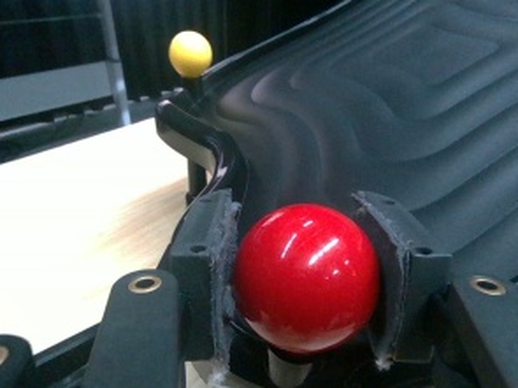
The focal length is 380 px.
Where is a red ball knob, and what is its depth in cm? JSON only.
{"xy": [306, 278], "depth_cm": 7.9}
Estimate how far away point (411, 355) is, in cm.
7.9
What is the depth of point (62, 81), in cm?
158.1
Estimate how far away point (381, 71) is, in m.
0.24
